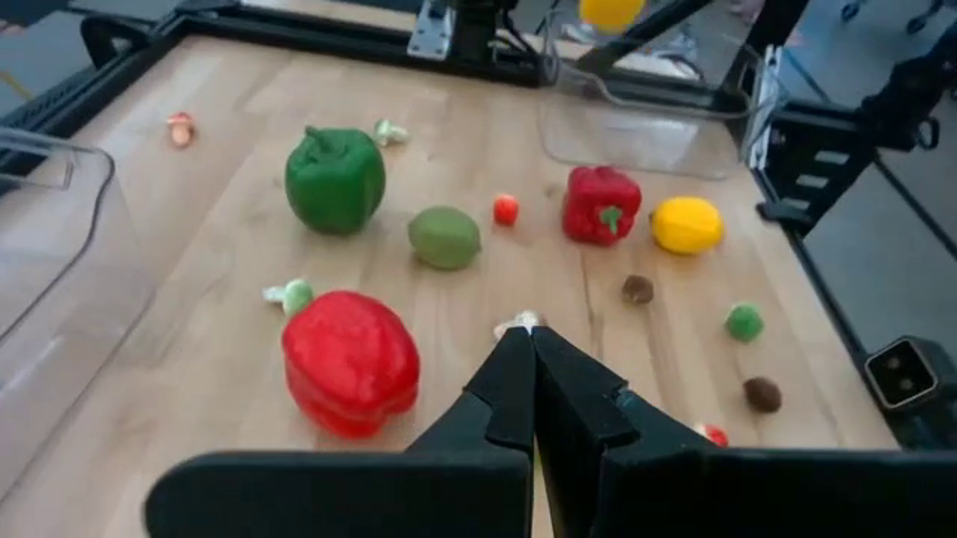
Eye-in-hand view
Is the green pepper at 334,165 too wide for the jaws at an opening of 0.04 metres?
Yes.
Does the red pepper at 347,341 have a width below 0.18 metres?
Yes.
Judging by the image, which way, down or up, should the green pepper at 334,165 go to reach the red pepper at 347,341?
Down.
